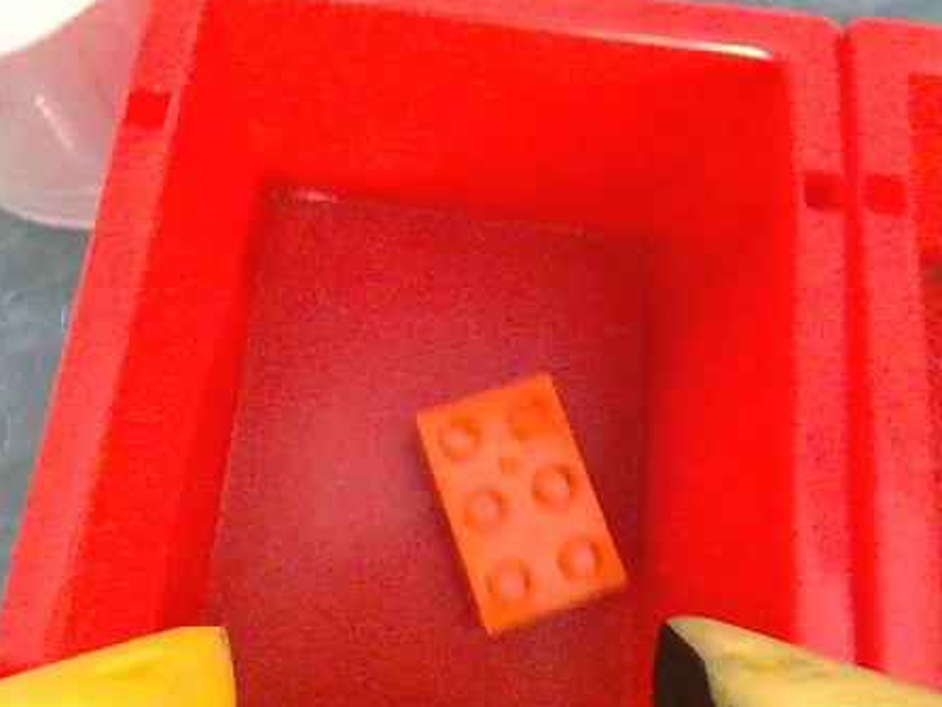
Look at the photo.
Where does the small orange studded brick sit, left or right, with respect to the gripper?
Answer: right
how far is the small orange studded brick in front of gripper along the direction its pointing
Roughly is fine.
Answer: About 8cm.
